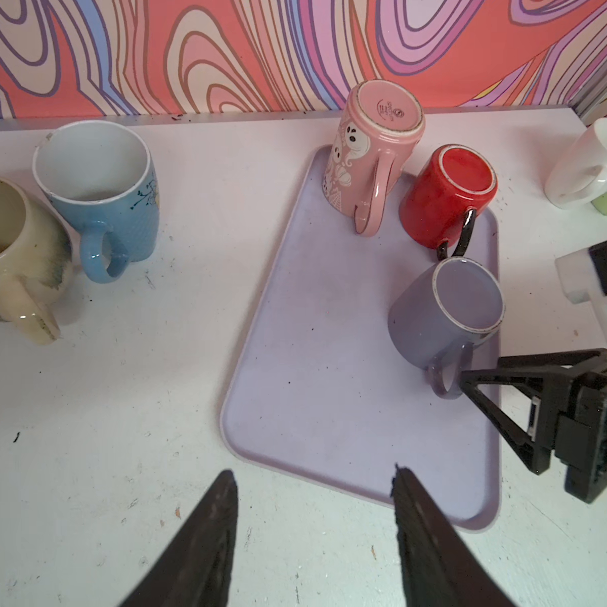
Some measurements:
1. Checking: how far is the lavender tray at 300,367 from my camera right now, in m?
0.34 m
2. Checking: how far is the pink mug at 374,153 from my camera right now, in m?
0.35 m
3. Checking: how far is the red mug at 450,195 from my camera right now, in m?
0.37 m
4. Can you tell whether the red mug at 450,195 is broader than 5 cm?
yes
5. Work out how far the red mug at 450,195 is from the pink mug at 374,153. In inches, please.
4 in
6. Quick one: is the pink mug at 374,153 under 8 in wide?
yes
